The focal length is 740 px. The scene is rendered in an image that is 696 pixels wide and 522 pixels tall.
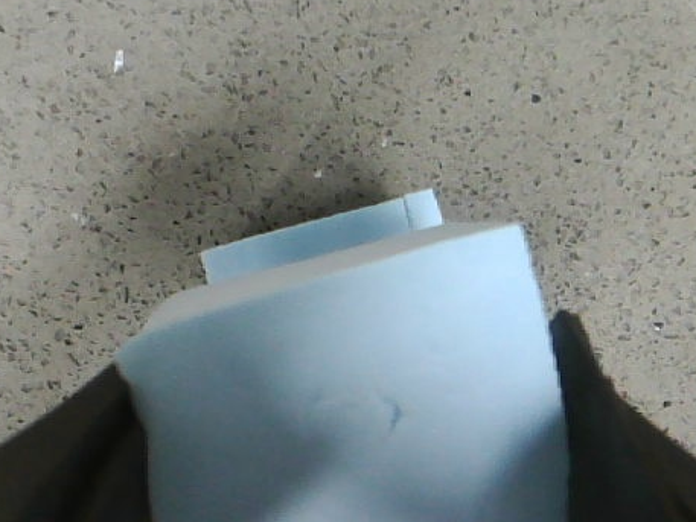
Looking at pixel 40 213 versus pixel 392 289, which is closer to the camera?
pixel 392 289

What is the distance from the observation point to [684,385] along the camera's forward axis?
24.9cm

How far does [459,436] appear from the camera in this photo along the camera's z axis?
9.9 centimetres

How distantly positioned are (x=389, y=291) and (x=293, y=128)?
15.6 cm

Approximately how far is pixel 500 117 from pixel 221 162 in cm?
9.4

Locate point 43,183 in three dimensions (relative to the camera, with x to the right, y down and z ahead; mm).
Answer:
(-96, -25, 240)

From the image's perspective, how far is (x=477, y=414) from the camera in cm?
9.9

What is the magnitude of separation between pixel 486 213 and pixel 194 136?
99 millimetres

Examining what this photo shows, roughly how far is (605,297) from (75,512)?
20.1cm

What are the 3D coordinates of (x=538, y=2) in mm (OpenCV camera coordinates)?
(65, -88, 251)

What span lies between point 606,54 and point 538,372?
0.185 meters

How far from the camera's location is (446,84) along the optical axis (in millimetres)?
248

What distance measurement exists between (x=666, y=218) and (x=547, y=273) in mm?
45

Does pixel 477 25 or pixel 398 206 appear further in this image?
pixel 477 25

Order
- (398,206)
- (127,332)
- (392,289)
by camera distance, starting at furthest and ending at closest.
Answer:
(127,332) → (398,206) → (392,289)

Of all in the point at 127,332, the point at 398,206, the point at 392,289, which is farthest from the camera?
the point at 127,332

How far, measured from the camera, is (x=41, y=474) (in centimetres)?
7.9

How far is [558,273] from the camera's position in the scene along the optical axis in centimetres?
24.8

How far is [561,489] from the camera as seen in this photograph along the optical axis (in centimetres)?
10.2

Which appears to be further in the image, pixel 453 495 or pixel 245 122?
pixel 245 122

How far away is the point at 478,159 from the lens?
0.813ft

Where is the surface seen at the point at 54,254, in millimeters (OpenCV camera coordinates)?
(-92, -2, 239)

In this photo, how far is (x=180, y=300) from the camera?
121 mm
